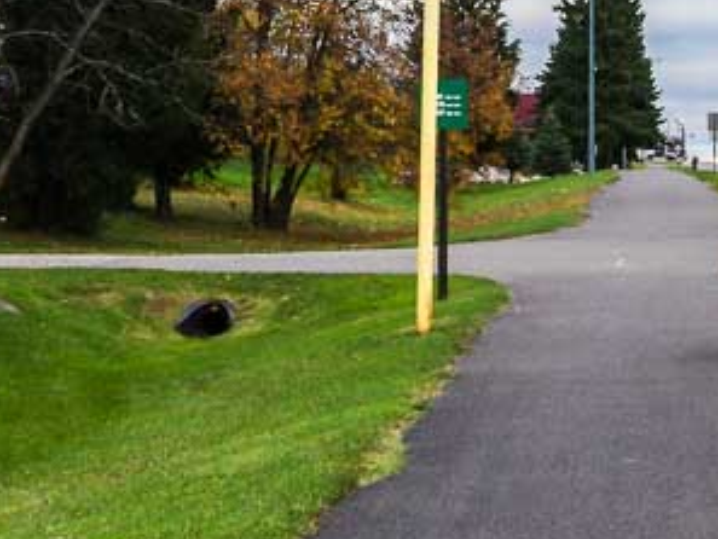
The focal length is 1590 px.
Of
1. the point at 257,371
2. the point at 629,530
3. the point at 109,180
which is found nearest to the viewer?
the point at 629,530

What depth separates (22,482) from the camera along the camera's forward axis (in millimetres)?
12830

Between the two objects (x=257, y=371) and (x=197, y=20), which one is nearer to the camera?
(x=257, y=371)

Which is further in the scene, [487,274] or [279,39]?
[279,39]

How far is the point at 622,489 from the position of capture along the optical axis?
8178 millimetres

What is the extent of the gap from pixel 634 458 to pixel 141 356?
40.7 ft

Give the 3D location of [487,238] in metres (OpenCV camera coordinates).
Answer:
(2.43, -0.59, 29.92)

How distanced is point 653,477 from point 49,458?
698 centimetres

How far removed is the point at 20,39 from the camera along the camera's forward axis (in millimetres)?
40829

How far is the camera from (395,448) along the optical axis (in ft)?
31.5

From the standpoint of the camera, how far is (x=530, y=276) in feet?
66.4

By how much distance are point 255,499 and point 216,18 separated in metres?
35.0

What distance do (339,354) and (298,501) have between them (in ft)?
24.2

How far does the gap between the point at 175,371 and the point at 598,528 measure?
1178 centimetres

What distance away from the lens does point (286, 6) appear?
41.9m

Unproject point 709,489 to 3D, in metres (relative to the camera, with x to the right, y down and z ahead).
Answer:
(1.80, 1.13, 8.04)

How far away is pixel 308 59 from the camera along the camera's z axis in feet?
140

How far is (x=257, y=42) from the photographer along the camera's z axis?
42857 millimetres

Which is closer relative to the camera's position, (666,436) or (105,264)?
(666,436)

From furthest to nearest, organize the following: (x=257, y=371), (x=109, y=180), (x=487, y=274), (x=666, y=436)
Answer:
1. (x=109, y=180)
2. (x=487, y=274)
3. (x=257, y=371)
4. (x=666, y=436)

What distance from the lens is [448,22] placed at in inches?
2120

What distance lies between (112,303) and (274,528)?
53.5 feet

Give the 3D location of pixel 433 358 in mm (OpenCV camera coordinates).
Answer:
(635, 752, 13359)
